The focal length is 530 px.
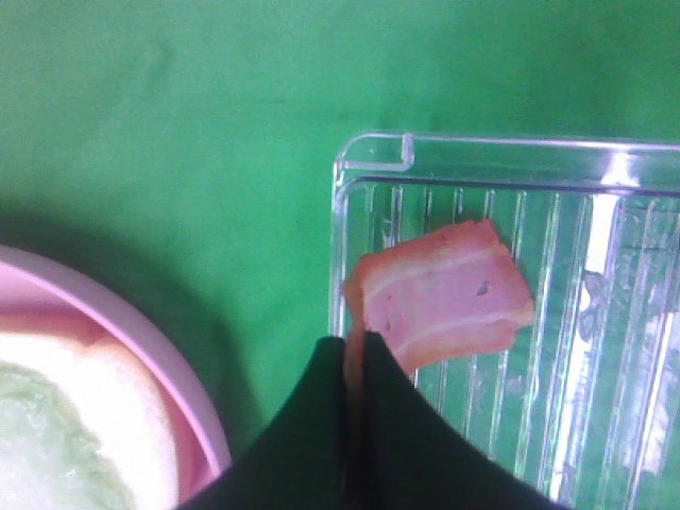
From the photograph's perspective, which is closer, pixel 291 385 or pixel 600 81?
pixel 600 81

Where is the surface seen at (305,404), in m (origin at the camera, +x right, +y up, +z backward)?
(-0.006, -0.028, -0.088)

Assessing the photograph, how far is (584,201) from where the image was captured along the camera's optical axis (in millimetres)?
196

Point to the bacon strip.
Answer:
(446, 292)

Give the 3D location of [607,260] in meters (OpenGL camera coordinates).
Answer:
(0.100, -0.009, -0.200)

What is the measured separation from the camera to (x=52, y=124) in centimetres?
21.3

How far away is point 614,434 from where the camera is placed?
21.5 cm

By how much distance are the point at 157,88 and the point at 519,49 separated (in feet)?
0.437

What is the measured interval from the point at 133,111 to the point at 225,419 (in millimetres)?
133

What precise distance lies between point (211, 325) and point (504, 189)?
0.129 meters

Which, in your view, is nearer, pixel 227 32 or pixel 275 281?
pixel 227 32

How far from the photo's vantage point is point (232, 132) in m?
0.205

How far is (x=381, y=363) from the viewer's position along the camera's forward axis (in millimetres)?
101

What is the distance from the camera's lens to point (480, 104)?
0.627 ft

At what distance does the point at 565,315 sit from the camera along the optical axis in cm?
20.7

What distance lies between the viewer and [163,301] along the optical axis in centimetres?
22.3

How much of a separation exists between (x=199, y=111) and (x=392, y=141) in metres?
0.075

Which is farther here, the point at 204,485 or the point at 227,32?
the point at 204,485
